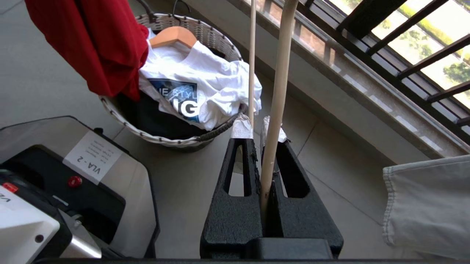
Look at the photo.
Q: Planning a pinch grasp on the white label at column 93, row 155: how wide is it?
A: About 9.9 cm.
